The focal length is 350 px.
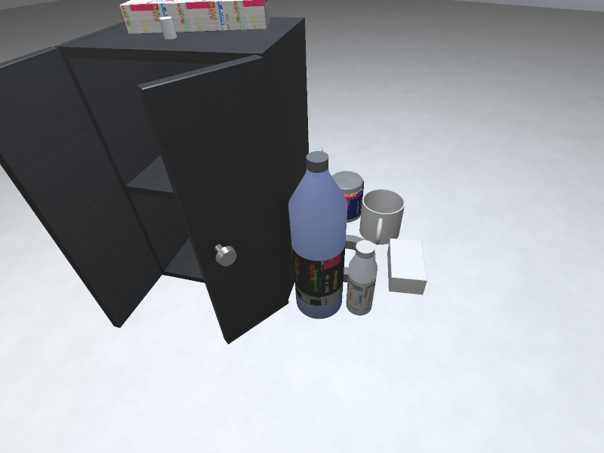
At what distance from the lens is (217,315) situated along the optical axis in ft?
1.824

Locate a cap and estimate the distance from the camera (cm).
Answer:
(167, 27), 44.1 cm

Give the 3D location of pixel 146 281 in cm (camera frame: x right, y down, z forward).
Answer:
(-30.5, 10.8, 68.7)

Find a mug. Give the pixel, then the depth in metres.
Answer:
(381,220), 0.720 metres

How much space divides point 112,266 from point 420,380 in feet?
1.770

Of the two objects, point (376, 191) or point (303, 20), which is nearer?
point (303, 20)

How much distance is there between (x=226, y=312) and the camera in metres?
0.557

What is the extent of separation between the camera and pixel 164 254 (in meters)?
0.716

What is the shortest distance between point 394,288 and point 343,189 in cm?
24.0

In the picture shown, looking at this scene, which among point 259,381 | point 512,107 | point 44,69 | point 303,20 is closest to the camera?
point 44,69

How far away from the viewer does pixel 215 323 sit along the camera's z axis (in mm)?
640

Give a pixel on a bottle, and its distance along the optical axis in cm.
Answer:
(318, 239), 50.7 cm

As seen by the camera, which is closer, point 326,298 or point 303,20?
point 303,20

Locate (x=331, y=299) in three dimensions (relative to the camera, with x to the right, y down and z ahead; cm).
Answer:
(5.2, 12.7, 60.8)

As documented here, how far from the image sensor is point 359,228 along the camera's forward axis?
82.0cm

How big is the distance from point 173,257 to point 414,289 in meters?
0.501

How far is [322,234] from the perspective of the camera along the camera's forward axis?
1.640ft

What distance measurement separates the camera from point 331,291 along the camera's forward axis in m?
0.594

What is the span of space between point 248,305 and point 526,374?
1.490ft

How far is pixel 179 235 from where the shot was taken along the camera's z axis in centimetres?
76.0
